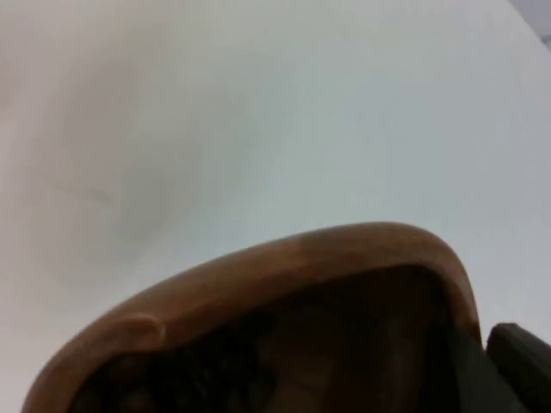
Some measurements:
Is point (210,126) more remote from the camera than point (529,218)?
No.
I need to know which of point (312,44) and point (176,132) is farther from the camera.
Point (312,44).
Give the 3D distance separating point (93,175) and point (312,44). Answer in m.
0.201 metres.
Which is closer to the camera if you compare point (510,206) and point (182,125)?
Point (182,125).
